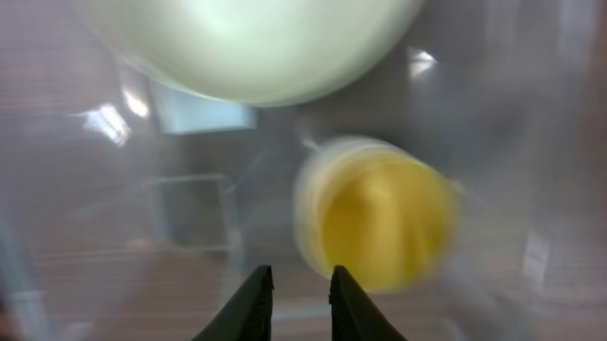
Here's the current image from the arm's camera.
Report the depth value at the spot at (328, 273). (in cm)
Roughly 16.5 cm.

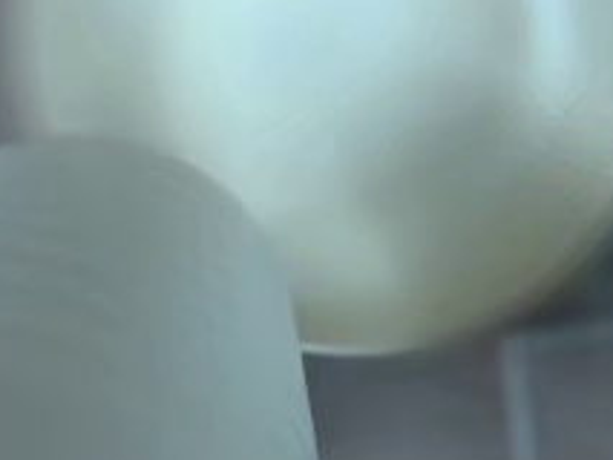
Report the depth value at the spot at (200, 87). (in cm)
Roughly 32.7 cm.

